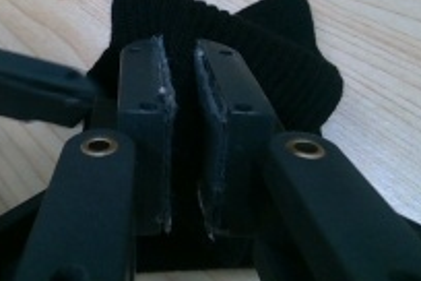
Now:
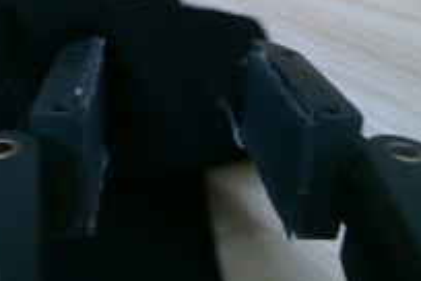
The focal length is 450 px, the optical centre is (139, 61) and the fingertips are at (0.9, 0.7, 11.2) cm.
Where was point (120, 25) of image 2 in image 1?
[215, 27]
